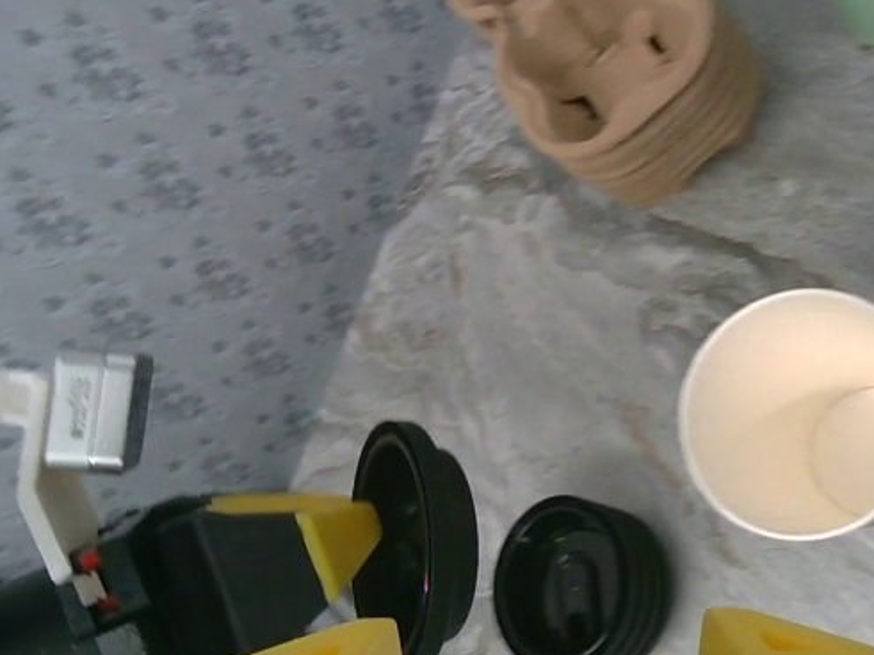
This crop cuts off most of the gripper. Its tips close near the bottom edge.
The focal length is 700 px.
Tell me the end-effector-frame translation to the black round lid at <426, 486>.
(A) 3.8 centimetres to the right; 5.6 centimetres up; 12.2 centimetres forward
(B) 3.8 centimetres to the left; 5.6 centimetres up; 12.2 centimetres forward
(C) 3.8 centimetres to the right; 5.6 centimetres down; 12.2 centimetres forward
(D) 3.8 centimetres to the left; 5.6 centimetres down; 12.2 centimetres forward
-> D
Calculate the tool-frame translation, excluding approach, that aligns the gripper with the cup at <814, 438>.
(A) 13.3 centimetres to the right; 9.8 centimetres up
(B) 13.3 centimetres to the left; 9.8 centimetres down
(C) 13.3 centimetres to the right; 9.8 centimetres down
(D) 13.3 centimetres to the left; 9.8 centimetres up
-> C
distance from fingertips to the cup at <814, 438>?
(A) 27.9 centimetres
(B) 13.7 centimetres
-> A
